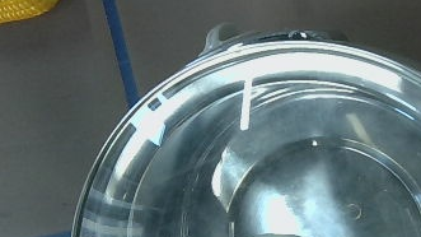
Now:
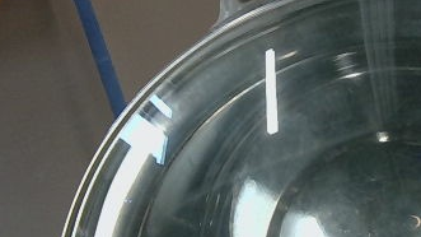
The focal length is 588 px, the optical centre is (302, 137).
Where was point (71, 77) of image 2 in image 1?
[99, 73]
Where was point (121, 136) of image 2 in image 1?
[131, 122]
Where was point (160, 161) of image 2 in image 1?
[157, 142]
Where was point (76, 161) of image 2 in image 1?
[97, 138]
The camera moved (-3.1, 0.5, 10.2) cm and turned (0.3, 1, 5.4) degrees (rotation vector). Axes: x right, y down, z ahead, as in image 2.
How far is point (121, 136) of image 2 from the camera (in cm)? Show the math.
Match in image 1: (131, 122)
Lens distortion: small
With the camera's turn undone = (131, 122) rotated by (-0.3, -1, -5.4) degrees = (119, 142)
Disparity in y = 142 - 136 = 6 px, too small to triangulate
Estimated depth ≈ 20.2 cm
